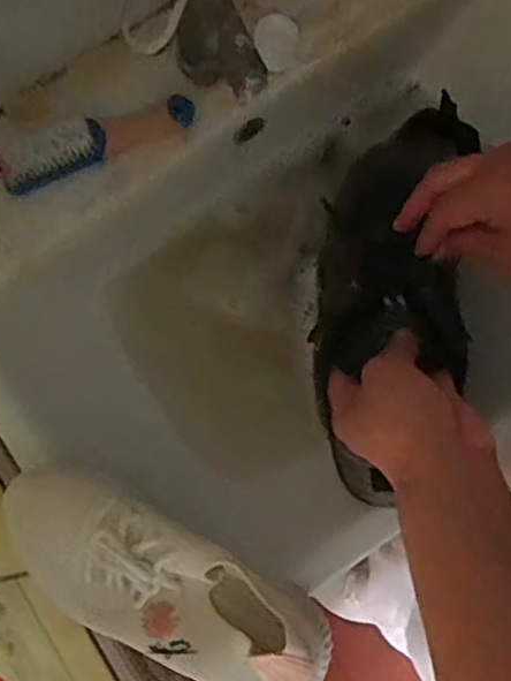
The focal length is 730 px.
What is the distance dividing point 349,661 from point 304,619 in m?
0.93

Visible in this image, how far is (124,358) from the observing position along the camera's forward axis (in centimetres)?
68.7

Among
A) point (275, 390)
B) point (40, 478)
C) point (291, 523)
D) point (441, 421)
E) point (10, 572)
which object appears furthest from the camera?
point (10, 572)

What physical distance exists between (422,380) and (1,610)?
0.62 meters

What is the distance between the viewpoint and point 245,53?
496 mm

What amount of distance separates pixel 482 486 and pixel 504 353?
0.27 m

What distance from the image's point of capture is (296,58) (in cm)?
60.4

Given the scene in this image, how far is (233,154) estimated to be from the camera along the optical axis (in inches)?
27.38

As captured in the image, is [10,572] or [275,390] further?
[10,572]

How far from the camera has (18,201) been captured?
58.8 cm

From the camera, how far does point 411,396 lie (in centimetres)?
39.9

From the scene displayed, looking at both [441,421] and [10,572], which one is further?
[10,572]

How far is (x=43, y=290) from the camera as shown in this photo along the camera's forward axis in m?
0.68

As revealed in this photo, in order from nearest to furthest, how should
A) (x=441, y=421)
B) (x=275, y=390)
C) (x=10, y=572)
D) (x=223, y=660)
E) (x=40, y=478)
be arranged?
(x=441, y=421)
(x=223, y=660)
(x=40, y=478)
(x=275, y=390)
(x=10, y=572)

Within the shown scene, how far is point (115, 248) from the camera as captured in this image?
2.305 ft

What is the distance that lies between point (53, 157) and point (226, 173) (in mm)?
179

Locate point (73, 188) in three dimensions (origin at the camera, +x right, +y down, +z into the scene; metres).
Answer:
(-0.149, -0.125, 0.597)

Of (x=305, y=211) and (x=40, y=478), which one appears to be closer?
(x=40, y=478)

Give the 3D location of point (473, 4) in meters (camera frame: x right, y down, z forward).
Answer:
(0.193, -0.297, 0.634)

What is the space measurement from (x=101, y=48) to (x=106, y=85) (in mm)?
32

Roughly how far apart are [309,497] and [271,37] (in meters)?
0.38

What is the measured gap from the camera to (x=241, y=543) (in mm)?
602

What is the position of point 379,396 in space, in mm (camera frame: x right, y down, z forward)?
(69, 31, 404)
